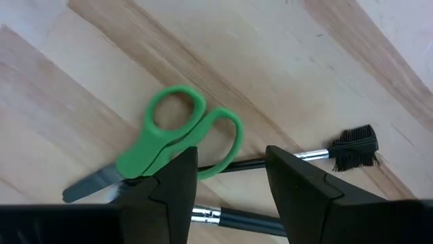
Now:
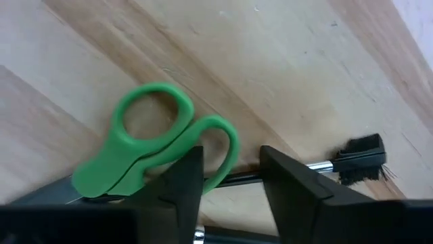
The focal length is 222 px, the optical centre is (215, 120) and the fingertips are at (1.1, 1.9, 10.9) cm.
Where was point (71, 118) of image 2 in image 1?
[117, 116]
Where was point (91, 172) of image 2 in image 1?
[131, 157]
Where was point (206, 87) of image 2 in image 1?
[218, 88]
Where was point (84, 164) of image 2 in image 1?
[124, 153]
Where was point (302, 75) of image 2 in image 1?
[297, 78]
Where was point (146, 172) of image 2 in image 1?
[171, 156]
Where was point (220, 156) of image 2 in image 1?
[228, 145]
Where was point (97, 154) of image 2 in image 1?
[135, 142]
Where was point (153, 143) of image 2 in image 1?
[175, 133]
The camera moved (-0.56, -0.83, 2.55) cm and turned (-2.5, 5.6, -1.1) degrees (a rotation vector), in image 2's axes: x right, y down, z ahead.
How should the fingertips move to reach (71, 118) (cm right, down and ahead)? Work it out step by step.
Match in image 1: (117, 116)
Lens distortion: small
Without the rotation = (117, 116) rotated by (2.5, -5.6, 1.1) degrees = (90, 104)
Parallax in x = 90 - 71 = 19 px
Pixels from centre = 90 - 215 = -125 px
Depth = (focal length * move right - pixels from centre * move ahead) / parallax = (222 * (-0.56) - (-125) * 2.55) / 19 = (-124.32 - (-318.75)) / 19 = 194.43 / 19 = 10.2 cm
Right of the camera = (x - centre x) * depth / focal length = (71 - 215) * 10.2 / 222 = -6.6 cm
Down from the camera = (y - centre y) * depth / focal length = (118 - 120) * 10.2 / 222 = -0.1 cm
Offset = (right, down, depth) - fingertips = (-6.6, -0.1, 10.2) - (1.1, 1.9, 10.9) = (-7.7, -2.0, -0.7) cm
Is that point where the fingertips would close? no
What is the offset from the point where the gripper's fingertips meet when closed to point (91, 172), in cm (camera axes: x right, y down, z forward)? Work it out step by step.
Match in image 1: (131, 157)
Lens distortion: small
Without the rotation = (131, 157) rotated by (2.5, -5.6, 1.1) degrees = (105, 147)
Parallax in y = 147 - 172 = -25 px
Pixels from centre = 147 - 120 = 27 px
Depth = (focal length * move down - pixels from centre * move ahead) / parallax = (222 * (-0.83) - 27 * 2.55) / (-25) = (-184.26 - 68.85) / (-25) = -253.11 / (-25) = 10.1 cm
Right of the camera = (x - centre x) * depth / focal length = (91 - 215) * 10.1 / 222 = -5.6 cm
Down from the camera = (y - centre y) * depth / focal length = (172 - 120) * 10.1 / 222 = 2.4 cm
Offset = (right, down, depth) - fingertips = (-5.6, 2.4, 10.1) - (1.1, 1.9, 10.9) = (-6.7, 0.5, -0.8) cm
Is that point where the fingertips would close? no
